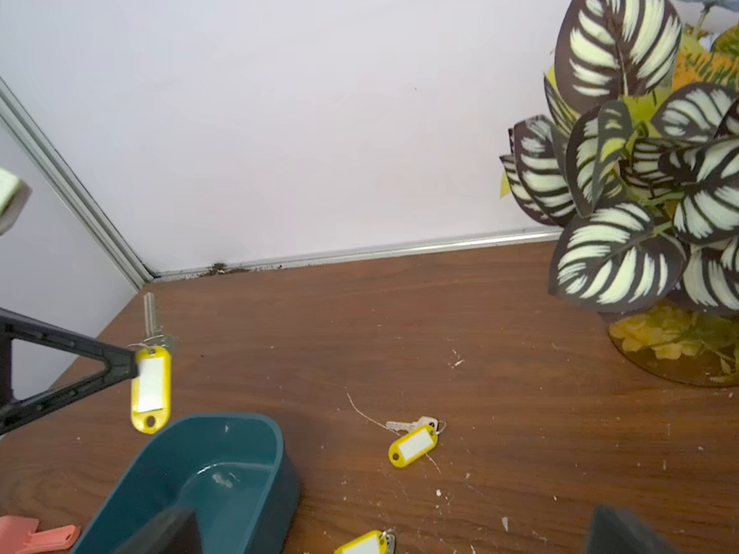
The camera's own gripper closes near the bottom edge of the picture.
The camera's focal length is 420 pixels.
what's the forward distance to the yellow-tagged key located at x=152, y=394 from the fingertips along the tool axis 5.7 inches
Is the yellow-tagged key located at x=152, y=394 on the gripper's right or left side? left
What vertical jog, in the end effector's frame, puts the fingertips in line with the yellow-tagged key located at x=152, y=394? down 3.2 inches
